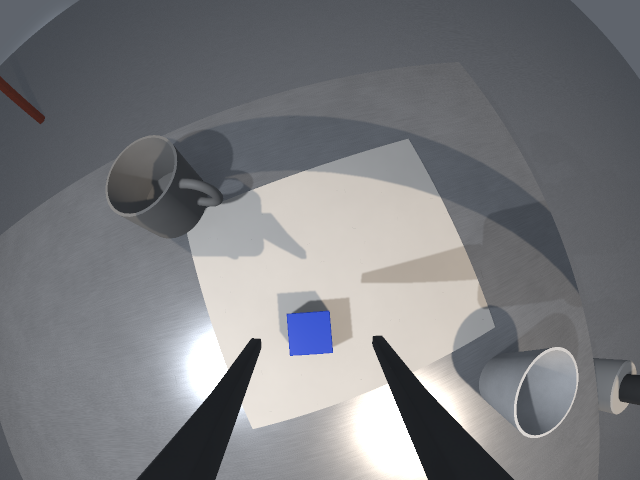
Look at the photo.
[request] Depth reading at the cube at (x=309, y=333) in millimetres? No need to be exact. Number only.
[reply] 245
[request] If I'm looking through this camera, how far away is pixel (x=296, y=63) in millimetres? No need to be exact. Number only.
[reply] 1273
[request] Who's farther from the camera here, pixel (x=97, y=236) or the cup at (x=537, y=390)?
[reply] pixel (x=97, y=236)
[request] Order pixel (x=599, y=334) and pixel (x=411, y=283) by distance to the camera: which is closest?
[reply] pixel (x=411, y=283)
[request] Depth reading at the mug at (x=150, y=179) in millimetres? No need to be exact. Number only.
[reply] 310
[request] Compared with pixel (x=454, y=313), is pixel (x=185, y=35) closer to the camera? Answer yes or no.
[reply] No.
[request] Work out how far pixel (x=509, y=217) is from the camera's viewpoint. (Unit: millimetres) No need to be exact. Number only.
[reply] 313
